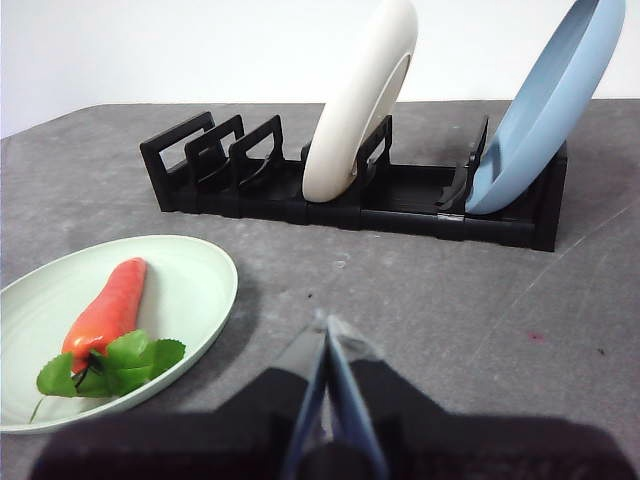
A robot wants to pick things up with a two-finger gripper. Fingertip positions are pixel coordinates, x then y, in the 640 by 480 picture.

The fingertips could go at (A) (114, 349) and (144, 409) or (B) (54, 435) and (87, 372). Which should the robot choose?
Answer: B

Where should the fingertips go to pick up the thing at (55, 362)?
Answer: [[60, 427], [82, 379]]

